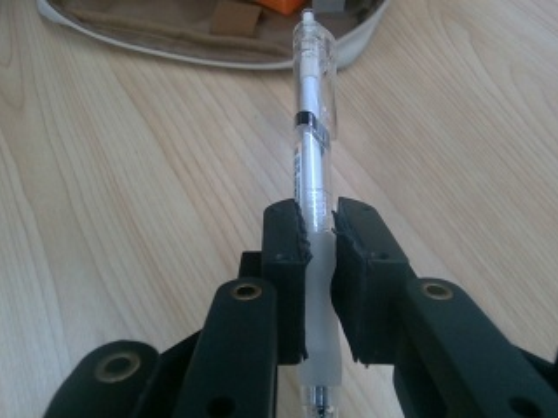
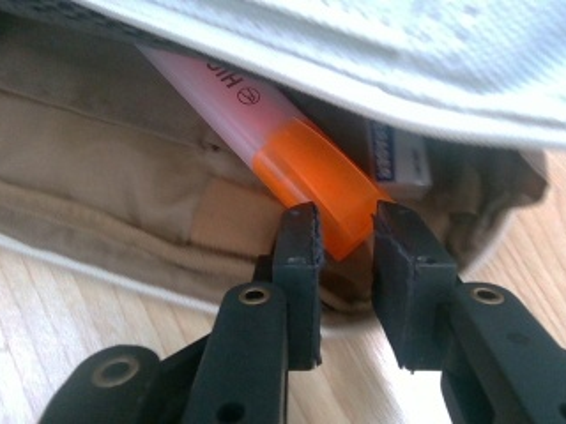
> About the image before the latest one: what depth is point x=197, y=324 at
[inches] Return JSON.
{"value_in": 5.8}
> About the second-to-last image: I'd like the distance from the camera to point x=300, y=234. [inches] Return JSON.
{"value_in": 3.2}
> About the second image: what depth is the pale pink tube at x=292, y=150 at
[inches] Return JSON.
{"value_in": 3.8}
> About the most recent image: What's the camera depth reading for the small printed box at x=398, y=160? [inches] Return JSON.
{"value_in": 4.8}
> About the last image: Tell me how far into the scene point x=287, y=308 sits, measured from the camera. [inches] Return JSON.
{"value_in": 2.8}
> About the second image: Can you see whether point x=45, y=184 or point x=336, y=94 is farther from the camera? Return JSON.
{"value": "point x=45, y=184"}
